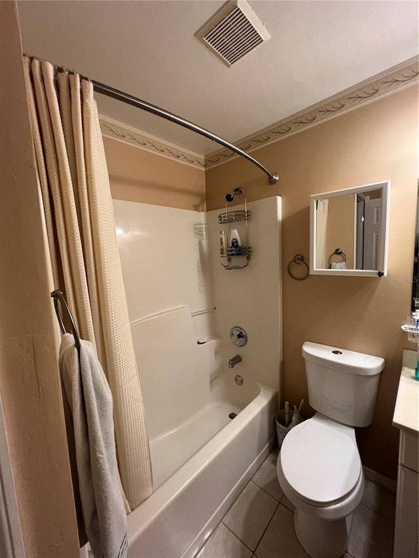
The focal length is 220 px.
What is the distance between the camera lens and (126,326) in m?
0.83

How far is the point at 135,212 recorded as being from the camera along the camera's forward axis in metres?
1.53

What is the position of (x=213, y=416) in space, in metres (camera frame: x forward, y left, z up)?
(1.82, -0.03, -1.15)

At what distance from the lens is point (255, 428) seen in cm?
142

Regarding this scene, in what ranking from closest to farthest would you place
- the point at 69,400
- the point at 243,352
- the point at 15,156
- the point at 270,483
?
the point at 15,156, the point at 69,400, the point at 270,483, the point at 243,352

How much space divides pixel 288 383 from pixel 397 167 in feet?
4.96

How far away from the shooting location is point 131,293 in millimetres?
1512

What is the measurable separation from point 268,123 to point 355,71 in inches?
20.4

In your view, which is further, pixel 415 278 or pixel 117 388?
pixel 415 278

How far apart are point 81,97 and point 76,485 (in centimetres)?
119

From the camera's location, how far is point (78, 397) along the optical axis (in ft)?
1.79

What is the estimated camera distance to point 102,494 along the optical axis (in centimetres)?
57

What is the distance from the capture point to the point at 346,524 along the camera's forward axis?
3.46 ft

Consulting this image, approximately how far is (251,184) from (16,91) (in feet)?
5.06

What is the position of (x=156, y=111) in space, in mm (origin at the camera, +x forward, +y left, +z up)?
(873, 212, 674)

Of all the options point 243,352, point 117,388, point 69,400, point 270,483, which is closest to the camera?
point 69,400

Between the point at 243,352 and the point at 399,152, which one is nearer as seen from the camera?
the point at 399,152

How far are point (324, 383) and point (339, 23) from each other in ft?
5.60

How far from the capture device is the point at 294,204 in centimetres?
147

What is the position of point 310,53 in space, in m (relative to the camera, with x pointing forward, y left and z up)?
(0.99, -0.46, 1.02)

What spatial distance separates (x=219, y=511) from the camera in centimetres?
120

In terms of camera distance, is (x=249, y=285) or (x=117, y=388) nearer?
(x=117, y=388)

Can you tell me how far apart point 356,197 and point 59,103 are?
1370 mm
